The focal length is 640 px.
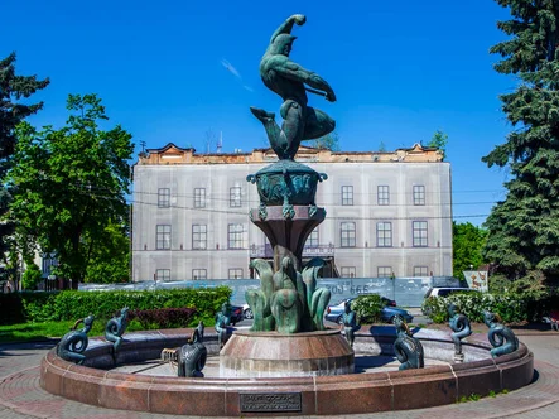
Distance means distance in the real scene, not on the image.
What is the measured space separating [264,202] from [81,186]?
26.7m

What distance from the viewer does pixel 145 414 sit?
348 inches

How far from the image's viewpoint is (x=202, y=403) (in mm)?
8611

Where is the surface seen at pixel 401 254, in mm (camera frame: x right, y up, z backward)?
(8779, -3213, -45761)

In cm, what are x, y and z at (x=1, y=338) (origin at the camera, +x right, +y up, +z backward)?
(-902, -421, -2122)

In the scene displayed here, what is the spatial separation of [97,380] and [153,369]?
157 inches

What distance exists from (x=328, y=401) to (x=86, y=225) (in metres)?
31.2

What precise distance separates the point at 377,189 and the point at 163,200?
15.6 metres

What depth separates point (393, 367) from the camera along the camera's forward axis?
42.0ft

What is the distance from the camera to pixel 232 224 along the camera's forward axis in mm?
46462

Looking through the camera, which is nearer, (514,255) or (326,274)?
(514,255)

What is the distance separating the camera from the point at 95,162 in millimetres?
36569

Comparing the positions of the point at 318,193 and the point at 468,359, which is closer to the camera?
the point at 468,359

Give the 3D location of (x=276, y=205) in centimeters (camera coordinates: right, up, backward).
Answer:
(-4, 8, -1171)

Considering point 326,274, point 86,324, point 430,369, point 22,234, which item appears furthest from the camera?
point 326,274

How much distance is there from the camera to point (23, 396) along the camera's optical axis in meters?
10.4

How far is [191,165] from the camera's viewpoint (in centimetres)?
4712

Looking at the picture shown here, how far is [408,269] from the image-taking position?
150ft

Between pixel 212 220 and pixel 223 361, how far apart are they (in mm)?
35743

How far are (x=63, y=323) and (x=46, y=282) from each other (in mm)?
32680

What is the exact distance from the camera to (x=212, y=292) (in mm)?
27970

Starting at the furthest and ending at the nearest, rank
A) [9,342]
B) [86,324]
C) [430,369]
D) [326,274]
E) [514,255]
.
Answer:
[326,274] → [514,255] → [9,342] → [86,324] → [430,369]

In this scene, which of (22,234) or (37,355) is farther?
(22,234)
